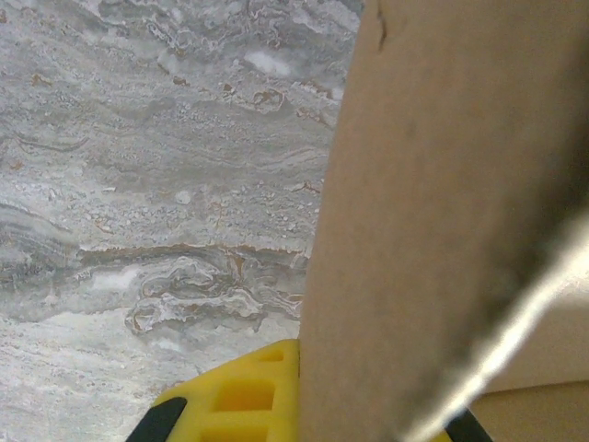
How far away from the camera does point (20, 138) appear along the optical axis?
0.255m

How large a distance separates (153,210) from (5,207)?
0.349ft

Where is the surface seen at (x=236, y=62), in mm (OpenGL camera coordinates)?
(-45, 114, -257)

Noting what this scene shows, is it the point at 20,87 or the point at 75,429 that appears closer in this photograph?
the point at 20,87

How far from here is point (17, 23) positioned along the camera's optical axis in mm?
246

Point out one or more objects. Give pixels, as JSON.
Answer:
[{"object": "cardboard wall", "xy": [442, 203]}]

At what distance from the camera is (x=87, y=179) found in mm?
261

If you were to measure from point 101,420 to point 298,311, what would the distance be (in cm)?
17.9

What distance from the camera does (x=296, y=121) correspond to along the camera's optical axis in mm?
264

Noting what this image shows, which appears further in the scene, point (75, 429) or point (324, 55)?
point (75, 429)

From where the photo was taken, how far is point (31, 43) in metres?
0.248

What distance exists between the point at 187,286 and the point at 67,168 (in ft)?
0.400

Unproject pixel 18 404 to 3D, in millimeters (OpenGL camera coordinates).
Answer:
(-218, -142, -279)

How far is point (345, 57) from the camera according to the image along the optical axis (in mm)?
260

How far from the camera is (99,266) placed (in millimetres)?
269

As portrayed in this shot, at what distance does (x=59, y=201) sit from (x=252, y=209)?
0.141 meters

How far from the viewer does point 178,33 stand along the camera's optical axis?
0.827 ft
